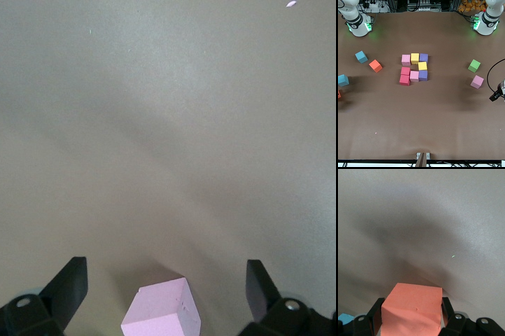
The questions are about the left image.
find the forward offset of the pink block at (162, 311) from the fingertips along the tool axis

98 millimeters

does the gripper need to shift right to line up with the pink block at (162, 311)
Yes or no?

no

